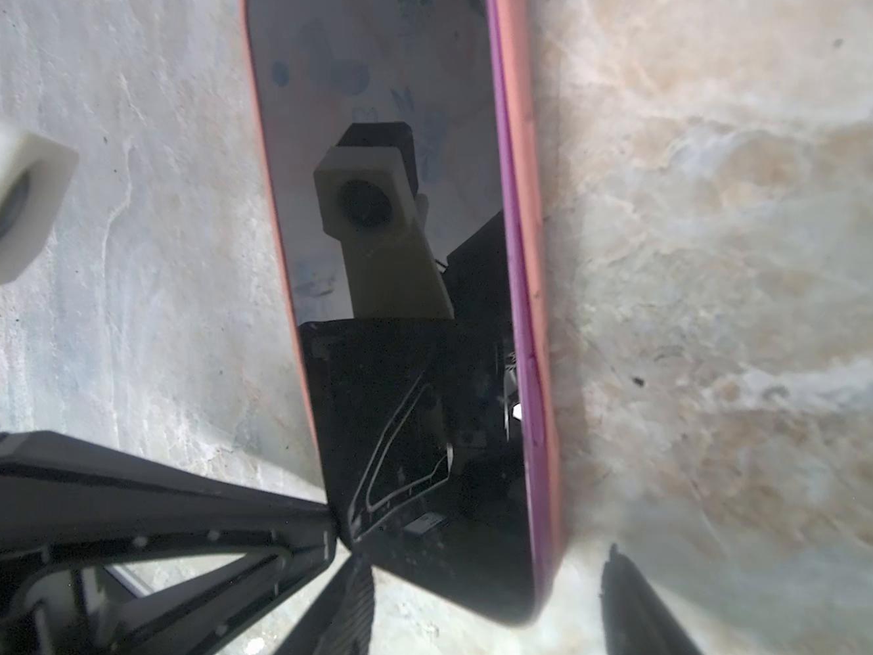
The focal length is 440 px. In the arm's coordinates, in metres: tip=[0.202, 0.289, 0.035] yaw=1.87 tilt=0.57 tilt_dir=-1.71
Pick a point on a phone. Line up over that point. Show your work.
Phone: at (386, 27)
Where the gripper would land: (507, 545)
Offset right in the picture ≈ -0.029 m
Offset up in the picture ≈ 0.107 m
Picture right, in the arm's axes = (cos(yaw), sin(yaw)) = (cos(1.87), sin(1.87)) = (-0.295, 0.956)
Picture up, in the arm's axes = (-sin(yaw), cos(yaw)) = (-0.956, -0.295)
Move = offset right × picture right + offset up × picture up = -0.029 × (-0.295, 0.956) + 0.107 × (-0.956, -0.295) = (-0.094, -0.059) m
Target = tip + move = (0.202, 0.289) + (-0.094, -0.059) = (0.108, 0.230) m
Distance to move = √((-0.094)² + (-0.059)²) = 0.111 m
Already lined up (within 0.02 m)? 0.111 ≥ 0.02, so no
